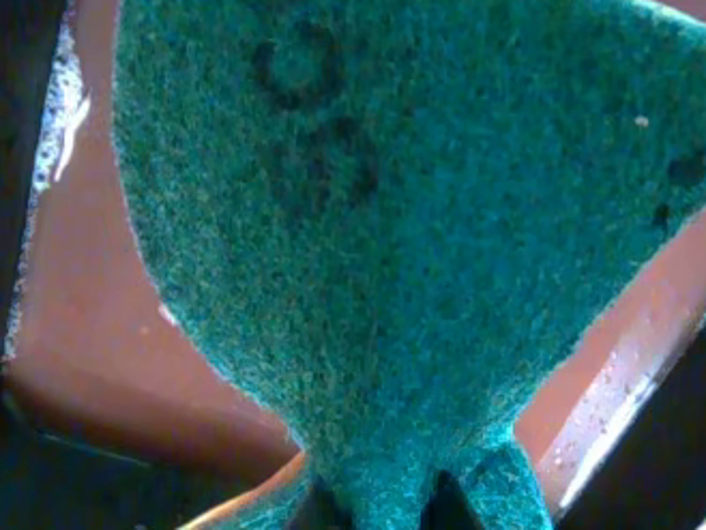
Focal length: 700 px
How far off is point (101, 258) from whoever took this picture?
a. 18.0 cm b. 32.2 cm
a
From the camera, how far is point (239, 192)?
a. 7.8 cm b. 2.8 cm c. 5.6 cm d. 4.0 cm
a
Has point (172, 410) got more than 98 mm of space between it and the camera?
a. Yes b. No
a
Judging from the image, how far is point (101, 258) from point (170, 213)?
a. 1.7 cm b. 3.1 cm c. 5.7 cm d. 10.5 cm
d
